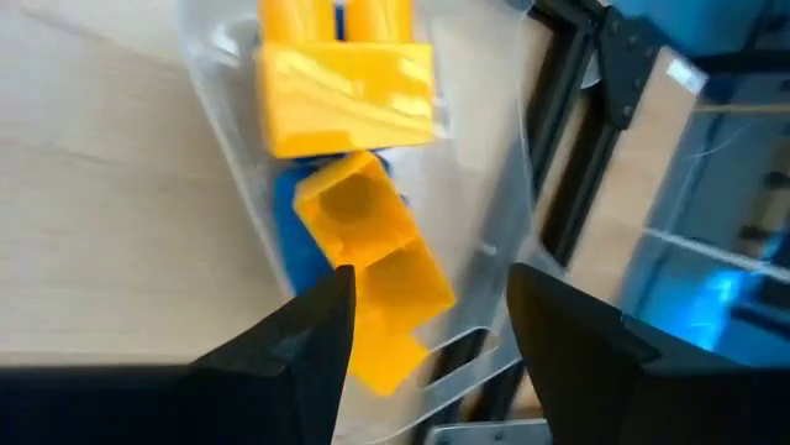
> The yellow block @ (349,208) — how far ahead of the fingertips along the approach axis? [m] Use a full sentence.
In the gripper's forward direction, the gap from the tips to the yellow block @ (349,208) measures 0.036 m.
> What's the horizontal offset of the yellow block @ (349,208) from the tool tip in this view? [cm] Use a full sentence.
The sideways correction needed to align the end effector with the yellow block @ (349,208) is 2.6 cm to the left.
